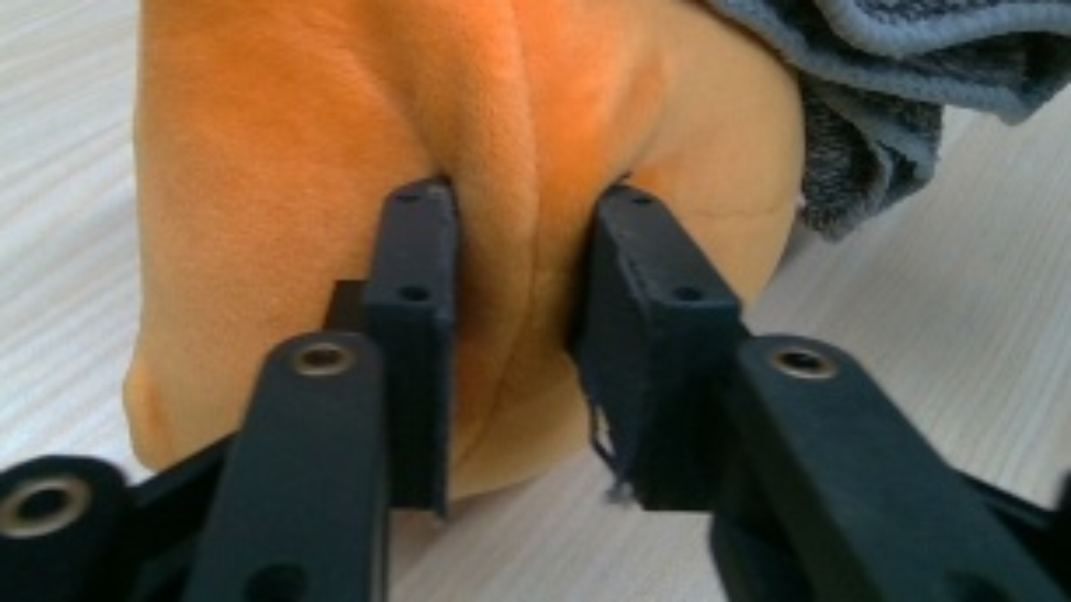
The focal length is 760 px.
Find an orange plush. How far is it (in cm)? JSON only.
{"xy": [404, 33], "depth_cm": 10.9}
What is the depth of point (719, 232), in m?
0.123
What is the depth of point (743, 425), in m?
0.070
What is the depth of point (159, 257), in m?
0.114
